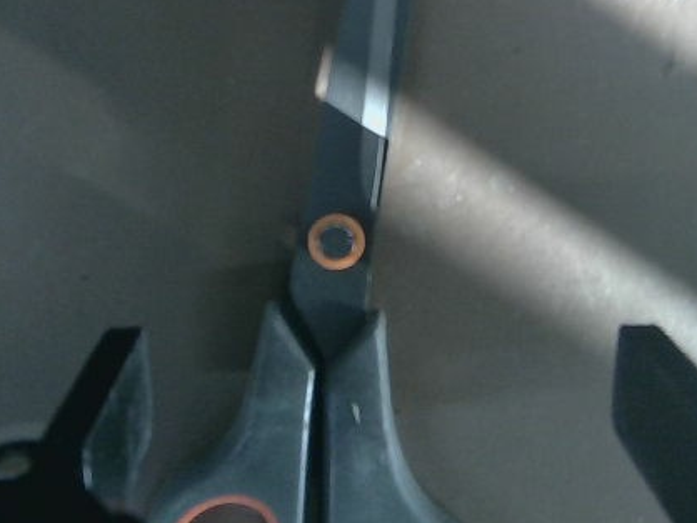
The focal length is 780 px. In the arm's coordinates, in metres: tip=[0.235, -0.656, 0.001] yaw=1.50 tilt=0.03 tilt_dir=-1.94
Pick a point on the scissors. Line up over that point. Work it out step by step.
Scissors: pixel (309, 457)
Where the gripper would land: (381, 339)
Error right in the picture ~ -0.014 m
Error up in the picture ~ -0.016 m
Picture right, in the arm's axes = (cos(yaw), sin(yaw)) = (cos(1.50), sin(1.50)) = (0.071, 0.997)
Picture up, in the arm's axes = (-sin(yaw), cos(yaw)) = (-0.997, 0.071)
Move = error right * picture right + error up * picture up = -0.014 * (0.071, 0.997) + (-0.016) * (-0.997, 0.071) = (0.015, -0.015) m
Goal = tip + move = (0.235, -0.656) + (0.015, -0.015) = (0.250, -0.671) m
Distance to move = sqrt(0.015**2 + (-0.015)**2) = 0.021 m
Lined up before the move (within 0.02 m)? 0.021 >= 0.02, so no
